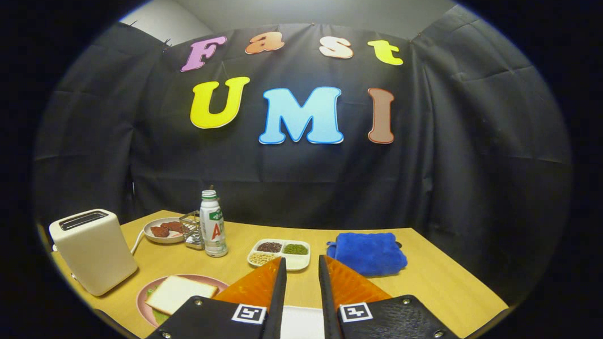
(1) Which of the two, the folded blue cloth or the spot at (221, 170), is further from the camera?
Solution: the spot at (221, 170)
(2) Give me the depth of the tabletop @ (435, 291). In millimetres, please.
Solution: 234 mm
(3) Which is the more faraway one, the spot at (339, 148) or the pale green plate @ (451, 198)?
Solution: No pale green plate in view, so I can't say.
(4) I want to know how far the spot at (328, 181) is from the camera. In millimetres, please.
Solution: 773 mm
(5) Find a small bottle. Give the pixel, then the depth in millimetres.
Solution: (213, 231), 404 mm
